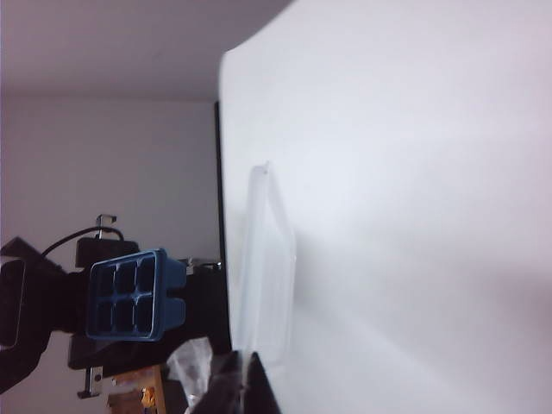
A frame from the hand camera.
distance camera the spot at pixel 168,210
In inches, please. 98.7 in.
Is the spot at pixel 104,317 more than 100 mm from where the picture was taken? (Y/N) Y.
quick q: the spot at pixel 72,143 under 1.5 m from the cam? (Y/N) N.
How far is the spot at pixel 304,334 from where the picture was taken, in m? 0.359 m.
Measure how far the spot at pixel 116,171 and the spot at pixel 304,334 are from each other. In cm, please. 231.2 cm.
